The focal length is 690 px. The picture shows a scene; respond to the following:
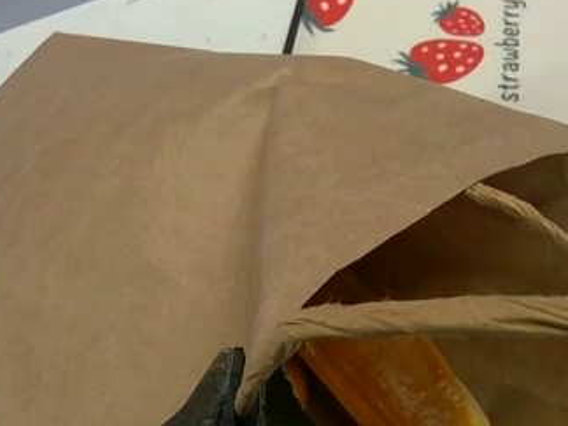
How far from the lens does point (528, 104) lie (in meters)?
0.466

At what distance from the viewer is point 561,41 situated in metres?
0.497

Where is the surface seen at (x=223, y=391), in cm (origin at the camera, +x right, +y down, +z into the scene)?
(-1.0, 3.0, 11.4)

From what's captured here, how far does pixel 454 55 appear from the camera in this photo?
1.641 feet

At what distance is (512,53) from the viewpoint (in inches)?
19.48

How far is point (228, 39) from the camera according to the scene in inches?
21.24

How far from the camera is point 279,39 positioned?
0.533m

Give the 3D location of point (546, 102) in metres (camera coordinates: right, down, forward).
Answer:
(0.179, -0.075, 0.465)

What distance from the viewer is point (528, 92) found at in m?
0.472

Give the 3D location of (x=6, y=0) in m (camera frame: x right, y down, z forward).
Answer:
(-0.234, -0.178, 0.587)

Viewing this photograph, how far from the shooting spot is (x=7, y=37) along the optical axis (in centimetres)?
57.2

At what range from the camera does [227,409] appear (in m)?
0.106
